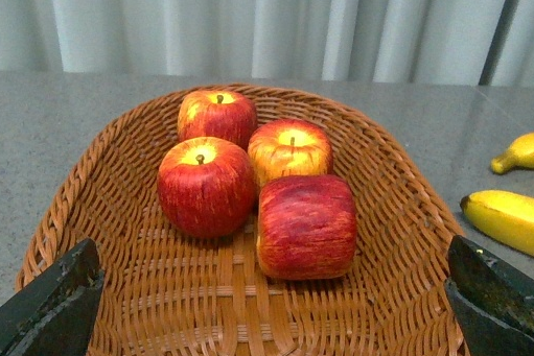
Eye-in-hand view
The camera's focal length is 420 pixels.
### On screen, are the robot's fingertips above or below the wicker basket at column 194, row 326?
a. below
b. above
b

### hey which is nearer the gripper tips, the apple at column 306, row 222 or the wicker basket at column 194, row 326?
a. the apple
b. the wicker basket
a

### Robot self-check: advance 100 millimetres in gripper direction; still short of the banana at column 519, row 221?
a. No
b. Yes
b

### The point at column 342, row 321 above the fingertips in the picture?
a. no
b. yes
a

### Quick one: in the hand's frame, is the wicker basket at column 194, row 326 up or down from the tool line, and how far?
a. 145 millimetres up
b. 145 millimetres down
b

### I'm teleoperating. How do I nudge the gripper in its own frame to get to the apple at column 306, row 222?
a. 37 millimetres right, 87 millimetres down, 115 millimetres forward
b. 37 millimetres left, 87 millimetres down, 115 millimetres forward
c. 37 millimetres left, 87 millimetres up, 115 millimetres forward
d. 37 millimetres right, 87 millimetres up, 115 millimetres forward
a

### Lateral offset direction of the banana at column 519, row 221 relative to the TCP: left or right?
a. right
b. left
a

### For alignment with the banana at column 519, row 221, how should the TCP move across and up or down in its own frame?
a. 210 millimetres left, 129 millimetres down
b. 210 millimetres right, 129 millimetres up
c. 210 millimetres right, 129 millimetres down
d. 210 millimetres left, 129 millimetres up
c

